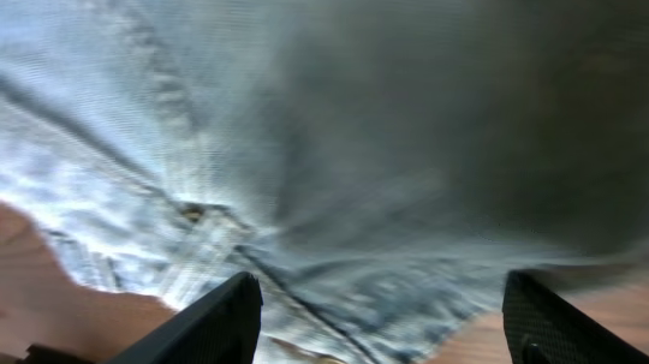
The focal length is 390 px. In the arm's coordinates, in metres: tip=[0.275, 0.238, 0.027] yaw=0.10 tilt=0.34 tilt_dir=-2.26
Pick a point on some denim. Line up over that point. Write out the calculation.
Denim: at (434, 113)
Going straight down, the gripper lands at: (389, 262)
Offset right in the image: about 0.007 m
Offset up in the image: about 0.041 m
Image right, in the arm's axes = (cos(yaw), sin(yaw)) = (cos(0.10), sin(0.10)) = (0.995, 0.100)
Image up, in the arm's axes = (-sin(yaw), cos(yaw)) = (-0.100, 0.995)
Move = offset right * image right + offset up * image up = 0.007 * (0.995, 0.100) + 0.041 * (-0.100, 0.995) = (0.003, 0.041) m
Target = tip + move = (0.275, 0.238) + (0.003, 0.041) = (0.278, 0.279) m
Distance to move = sqrt(0.003^2 + 0.041^2) = 0.041 m
Lined up before the move (within 0.02 m)? 0.041 >= 0.02, so no
